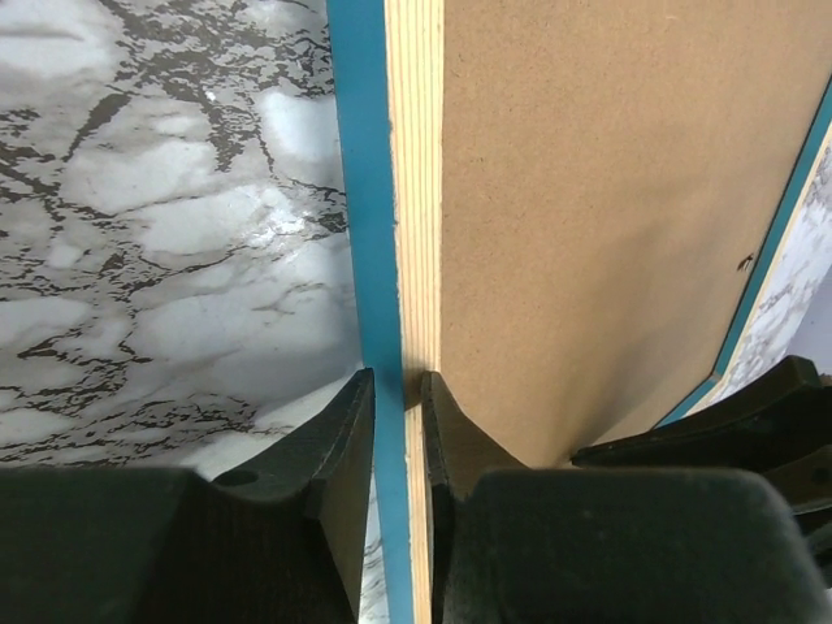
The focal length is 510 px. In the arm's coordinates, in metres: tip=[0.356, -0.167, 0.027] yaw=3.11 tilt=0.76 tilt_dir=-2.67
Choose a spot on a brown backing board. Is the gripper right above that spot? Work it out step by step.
Brown backing board: at (622, 137)
Spot straight below the gripper: (395, 381)
Error right in the image: about 0.114 m
Error up in the image: about 0.053 m
Image right, in the arm's axes = (cos(yaw), sin(yaw)) = (cos(3.11), sin(3.11)) = (-1.000, 0.032)
Image up, in the arm's axes = (-sin(yaw), cos(yaw)) = (-0.032, -1.000)
Move = error right * image right + error up * image up = 0.114 * (-1.000, 0.032) + 0.053 * (-0.032, -1.000) = (-0.116, -0.049) m
Target = tip + move = (0.356, -0.167) + (-0.116, -0.049) = (0.240, -0.216) m
Distance to move = sqrt((-0.116)^2 + (-0.049)^2) = 0.126 m
Lined up (within 0.02 m)? 0.126 >= 0.02, so no
